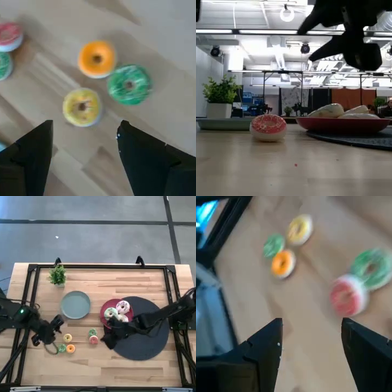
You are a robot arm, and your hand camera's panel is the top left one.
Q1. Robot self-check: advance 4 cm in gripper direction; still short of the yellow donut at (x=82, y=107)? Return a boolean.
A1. true

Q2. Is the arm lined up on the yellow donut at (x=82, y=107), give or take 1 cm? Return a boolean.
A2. false

